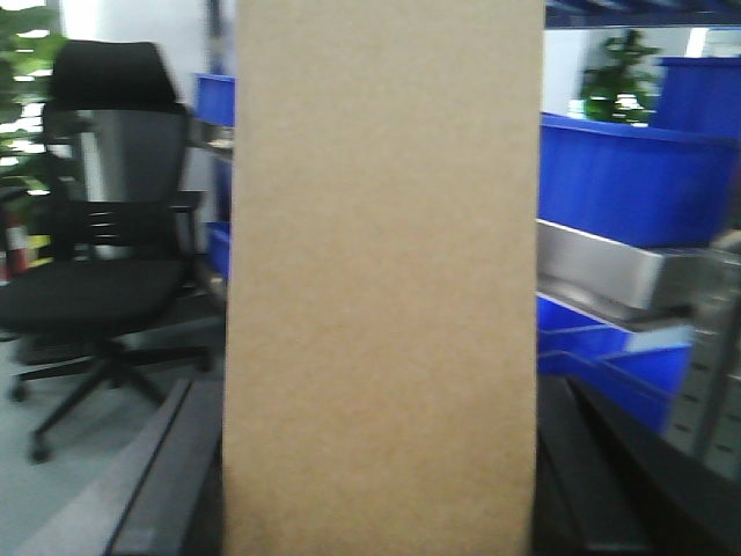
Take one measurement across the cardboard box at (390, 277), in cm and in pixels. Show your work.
Real span ≈ 4.5 cm
Edges: (232, 274), (535, 281)
Span in pixels = √((535 - 232)² + (281 - 274)²) = 303 px
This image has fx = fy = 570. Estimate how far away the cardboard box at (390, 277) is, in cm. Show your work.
Depth = focal length · real span / span in pixels = 570 · 4.5 / 303 = 8.5 cm
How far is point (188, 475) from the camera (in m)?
0.078
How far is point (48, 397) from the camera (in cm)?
221.7
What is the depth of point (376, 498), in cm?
8.4
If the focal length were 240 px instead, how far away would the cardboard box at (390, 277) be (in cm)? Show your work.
Depth = focal length · real span / span in pixels = 240 · 4.5 / 303 = 3.6 cm
